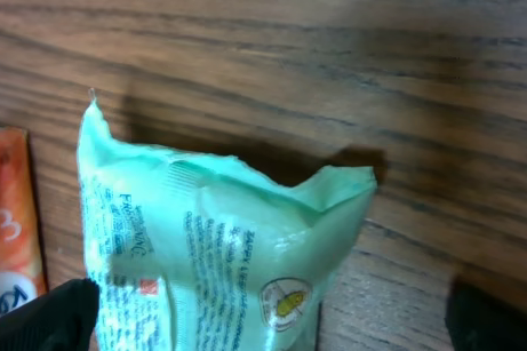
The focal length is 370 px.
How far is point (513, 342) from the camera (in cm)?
6.9
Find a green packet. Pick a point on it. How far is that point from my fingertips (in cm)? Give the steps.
Where the fingertips would meet: pixel (273, 301), depth ~ 9.5 cm
Green packet: pixel (217, 246), depth ~ 8.3 cm
Forward = object depth - fingertip depth = 8.3 - 9.5 = -1.2 cm
Right of the fingertips ~ -1.2 cm
Down from the fingertips ~ -1.7 cm
Distance = sqrt(forward**2 + right**2 + down**2) = sqrt((-1.2)**2 + (-1.2)**2 + (-1.7)**2) = 2.4 cm
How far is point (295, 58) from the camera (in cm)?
9.4
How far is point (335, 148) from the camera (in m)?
0.096
